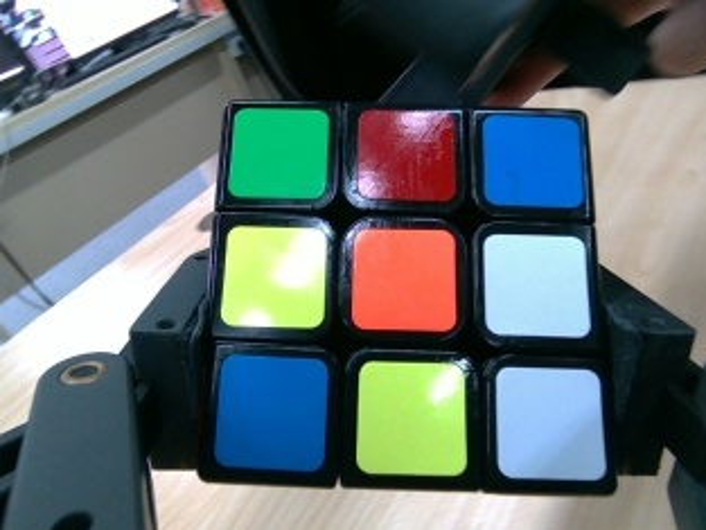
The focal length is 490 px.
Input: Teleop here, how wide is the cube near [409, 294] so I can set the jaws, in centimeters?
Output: 6.1 centimeters
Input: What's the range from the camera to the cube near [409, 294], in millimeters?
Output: 77 millimeters
